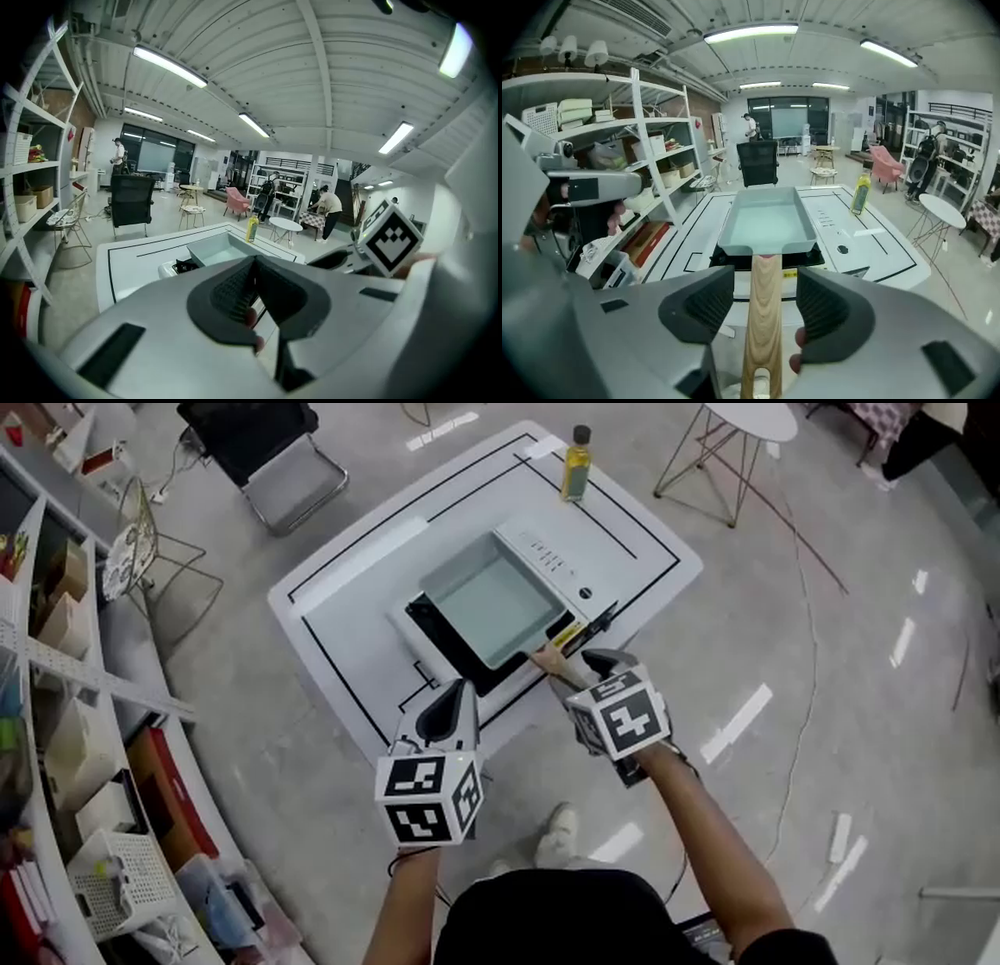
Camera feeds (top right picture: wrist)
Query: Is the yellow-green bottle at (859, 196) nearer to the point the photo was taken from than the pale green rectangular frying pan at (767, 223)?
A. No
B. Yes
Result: A
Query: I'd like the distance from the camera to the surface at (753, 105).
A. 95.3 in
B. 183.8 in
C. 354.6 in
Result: B
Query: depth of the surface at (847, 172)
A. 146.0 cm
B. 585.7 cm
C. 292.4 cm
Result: C
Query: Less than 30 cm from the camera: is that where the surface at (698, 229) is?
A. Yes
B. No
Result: B
